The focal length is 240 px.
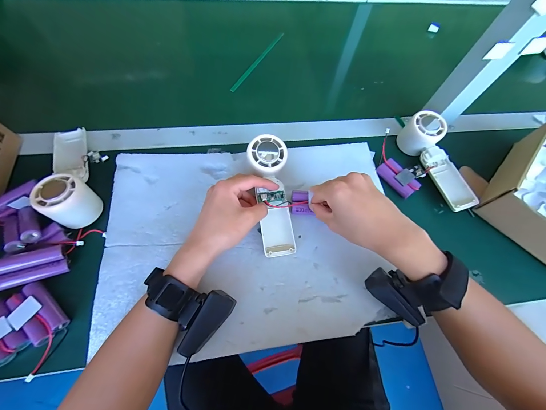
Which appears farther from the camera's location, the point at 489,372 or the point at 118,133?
the point at 118,133

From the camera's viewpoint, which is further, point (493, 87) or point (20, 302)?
point (493, 87)

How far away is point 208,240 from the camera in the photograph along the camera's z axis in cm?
26.7

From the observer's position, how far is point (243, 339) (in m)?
0.286

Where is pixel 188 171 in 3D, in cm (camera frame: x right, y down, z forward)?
(-13.1, -5.2, 37.5)

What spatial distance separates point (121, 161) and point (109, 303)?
199 millimetres

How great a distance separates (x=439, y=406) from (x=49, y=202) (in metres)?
1.264

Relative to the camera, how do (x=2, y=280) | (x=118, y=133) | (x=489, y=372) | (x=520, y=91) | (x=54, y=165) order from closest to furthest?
(x=489, y=372), (x=2, y=280), (x=54, y=165), (x=118, y=133), (x=520, y=91)

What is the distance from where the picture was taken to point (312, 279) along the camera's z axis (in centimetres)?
31.9

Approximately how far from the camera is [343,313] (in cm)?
30.2

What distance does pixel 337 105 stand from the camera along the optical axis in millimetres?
885

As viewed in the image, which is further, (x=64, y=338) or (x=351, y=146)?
(x=351, y=146)

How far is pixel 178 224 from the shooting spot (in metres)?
0.336

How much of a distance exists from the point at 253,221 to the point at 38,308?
264 millimetres

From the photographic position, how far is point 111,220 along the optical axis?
33.3 cm

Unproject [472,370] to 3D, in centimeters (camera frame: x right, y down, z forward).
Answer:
(21.2, 17.5, 25.6)

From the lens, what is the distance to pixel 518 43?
1.004 ft

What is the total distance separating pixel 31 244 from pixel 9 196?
8.3 cm

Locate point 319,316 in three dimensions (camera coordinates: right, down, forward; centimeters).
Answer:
(5.8, 13.8, 29.9)

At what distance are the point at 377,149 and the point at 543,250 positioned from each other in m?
0.269

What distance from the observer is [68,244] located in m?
0.312

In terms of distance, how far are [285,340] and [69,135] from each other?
436mm

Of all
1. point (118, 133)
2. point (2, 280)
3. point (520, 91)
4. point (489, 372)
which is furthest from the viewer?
point (520, 91)
